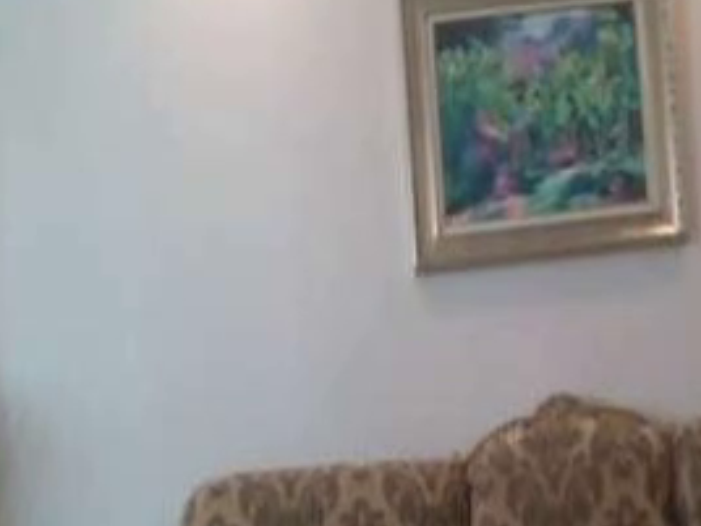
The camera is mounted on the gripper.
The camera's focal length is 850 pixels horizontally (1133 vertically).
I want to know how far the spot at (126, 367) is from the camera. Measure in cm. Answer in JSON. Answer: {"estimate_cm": 270.4}
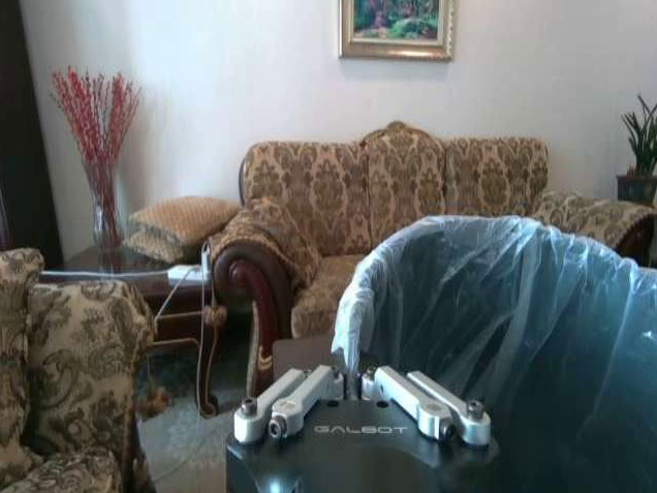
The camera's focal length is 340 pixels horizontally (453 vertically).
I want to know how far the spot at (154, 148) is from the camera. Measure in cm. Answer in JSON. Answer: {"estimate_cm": 216.0}
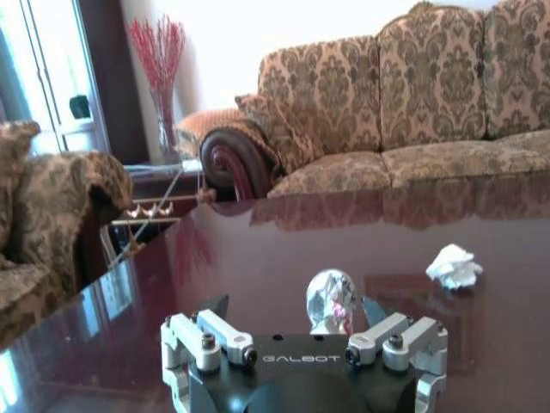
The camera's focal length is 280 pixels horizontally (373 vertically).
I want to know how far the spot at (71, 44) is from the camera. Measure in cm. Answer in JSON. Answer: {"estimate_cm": 200.5}
